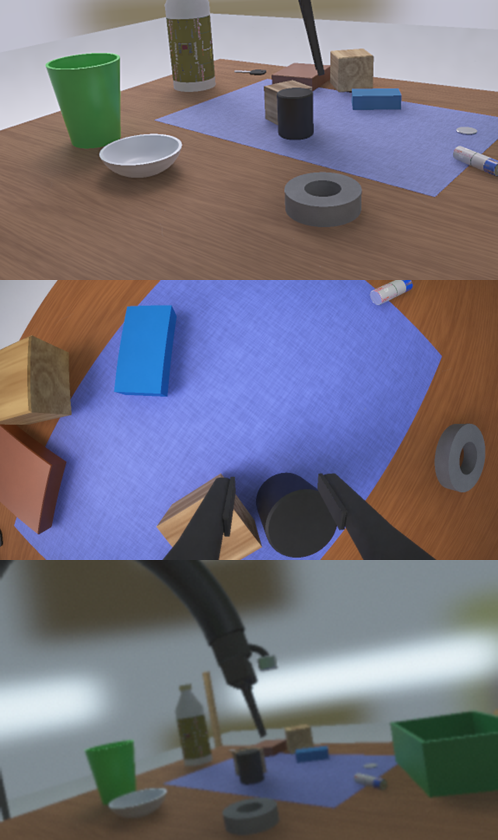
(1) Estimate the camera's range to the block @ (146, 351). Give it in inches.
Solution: It's about 6.2 inches away.
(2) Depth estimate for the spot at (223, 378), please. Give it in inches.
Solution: 7.1 inches or so.
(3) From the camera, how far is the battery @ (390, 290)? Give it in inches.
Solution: Depth: 7.0 inches.
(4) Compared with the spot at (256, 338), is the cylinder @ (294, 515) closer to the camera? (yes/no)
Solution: Yes
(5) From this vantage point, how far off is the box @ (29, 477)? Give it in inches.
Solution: Roughly 5.7 inches.
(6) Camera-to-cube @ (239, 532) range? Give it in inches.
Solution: Estimated at 5.3 inches.
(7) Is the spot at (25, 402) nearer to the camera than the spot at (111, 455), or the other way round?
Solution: The spot at (25, 402) is nearer the lens.
